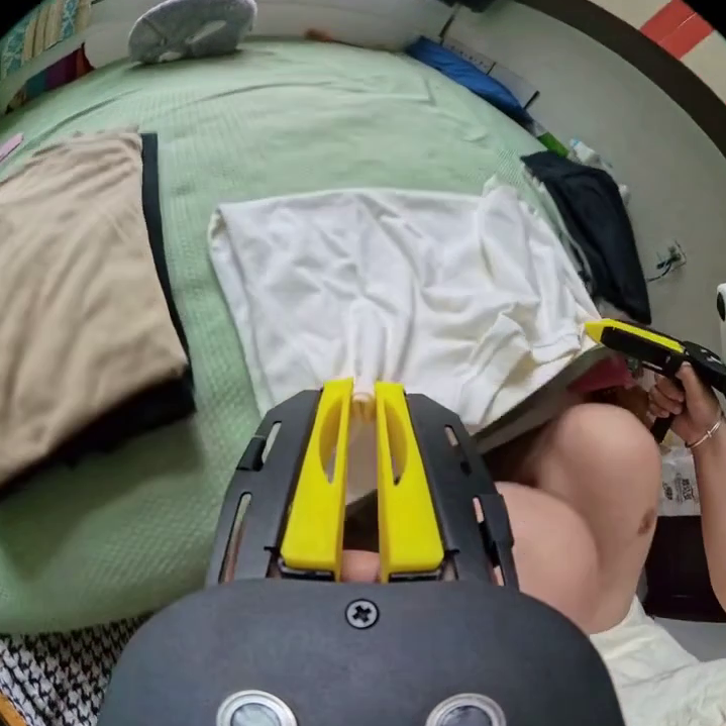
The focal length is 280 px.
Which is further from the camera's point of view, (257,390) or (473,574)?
(257,390)

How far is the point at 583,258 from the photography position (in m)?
0.48

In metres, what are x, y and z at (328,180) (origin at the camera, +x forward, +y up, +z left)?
(0.389, 0.281, 0.053)

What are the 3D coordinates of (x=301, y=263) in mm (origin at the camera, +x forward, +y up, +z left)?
(320, 118, 72)

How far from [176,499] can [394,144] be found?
2.183 feet

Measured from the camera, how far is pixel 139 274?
20.3cm

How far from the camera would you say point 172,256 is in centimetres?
27.7

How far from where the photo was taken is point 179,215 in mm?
296

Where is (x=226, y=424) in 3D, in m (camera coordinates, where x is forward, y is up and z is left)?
(0.251, -0.057, 0.132)

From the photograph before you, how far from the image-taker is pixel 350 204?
374 millimetres

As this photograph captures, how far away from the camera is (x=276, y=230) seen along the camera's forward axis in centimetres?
32.5

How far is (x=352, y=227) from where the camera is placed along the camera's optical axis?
36.5cm

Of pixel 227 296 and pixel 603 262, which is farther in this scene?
pixel 603 262

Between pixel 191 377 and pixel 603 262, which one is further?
pixel 603 262

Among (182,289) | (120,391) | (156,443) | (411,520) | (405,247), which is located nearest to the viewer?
(411,520)

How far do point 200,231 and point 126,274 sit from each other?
13.0cm

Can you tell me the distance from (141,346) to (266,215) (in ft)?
0.76

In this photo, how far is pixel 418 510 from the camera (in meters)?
0.07

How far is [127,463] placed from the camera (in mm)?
204

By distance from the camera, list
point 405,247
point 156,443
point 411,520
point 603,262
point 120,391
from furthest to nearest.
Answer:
point 603,262
point 405,247
point 156,443
point 120,391
point 411,520

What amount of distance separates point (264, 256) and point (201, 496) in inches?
10.36

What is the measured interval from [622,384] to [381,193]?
1.32 metres

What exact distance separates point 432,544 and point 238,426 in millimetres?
239
